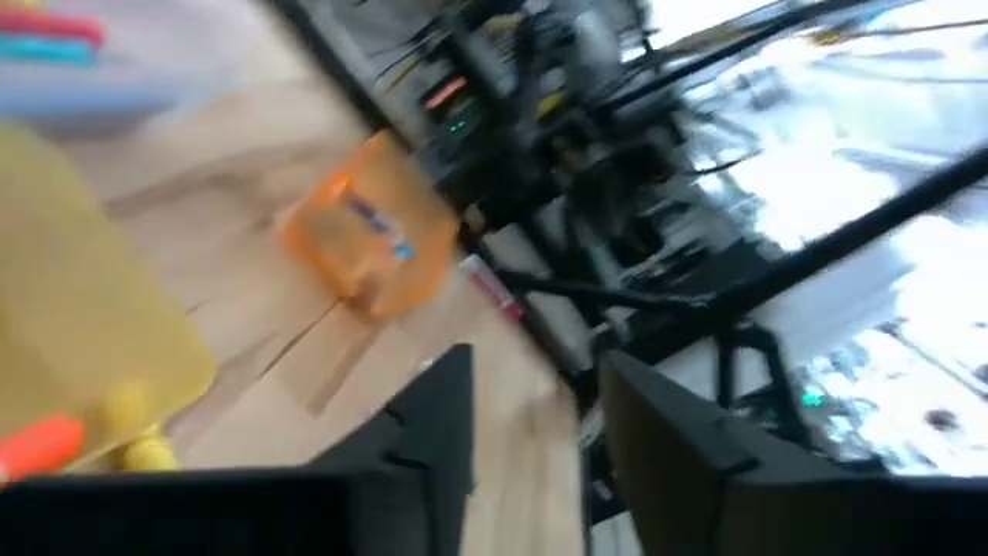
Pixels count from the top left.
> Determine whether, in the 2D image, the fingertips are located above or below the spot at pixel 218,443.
The fingertips appear above the spot at pixel 218,443 in the 2D image.
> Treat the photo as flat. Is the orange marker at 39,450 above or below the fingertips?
The orange marker at 39,450 appears below the fingertips in the photo.
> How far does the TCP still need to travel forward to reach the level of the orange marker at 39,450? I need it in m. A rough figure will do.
Something like 0.05 m.
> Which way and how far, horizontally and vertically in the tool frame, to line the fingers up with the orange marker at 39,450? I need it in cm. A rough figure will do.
Go 18 cm to the left and 6 cm down.
